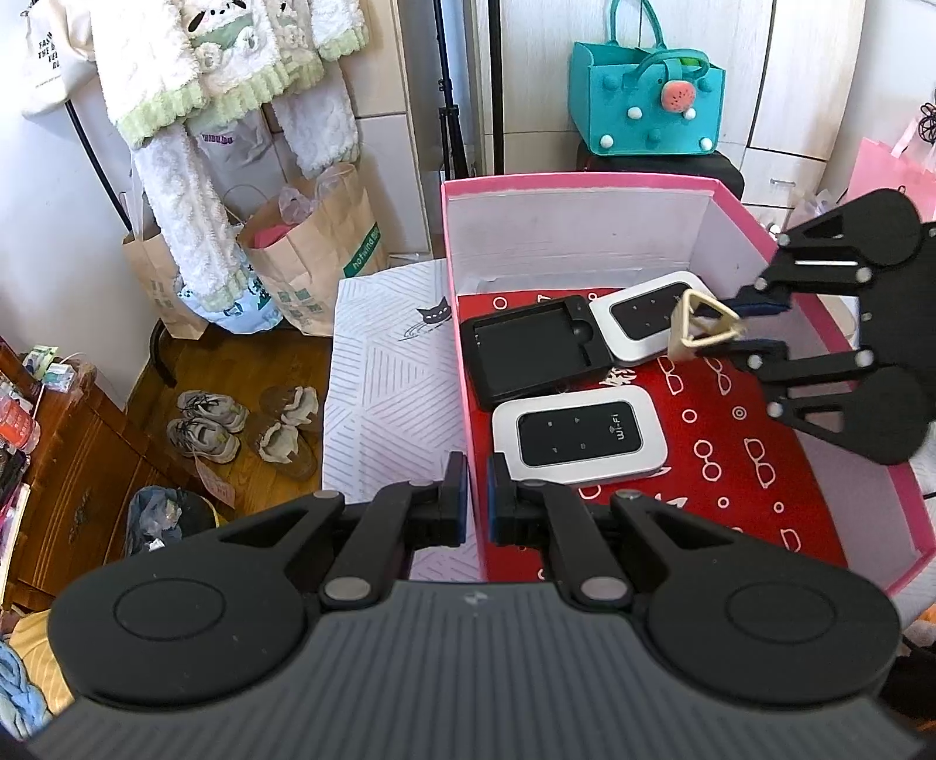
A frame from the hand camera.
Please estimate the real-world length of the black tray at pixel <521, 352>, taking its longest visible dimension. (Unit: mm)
91 millimetres
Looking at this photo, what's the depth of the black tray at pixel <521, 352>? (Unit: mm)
276 millimetres
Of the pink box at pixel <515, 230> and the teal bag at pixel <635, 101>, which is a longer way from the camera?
The teal bag
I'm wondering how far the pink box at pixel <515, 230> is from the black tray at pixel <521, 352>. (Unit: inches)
3.4 inches
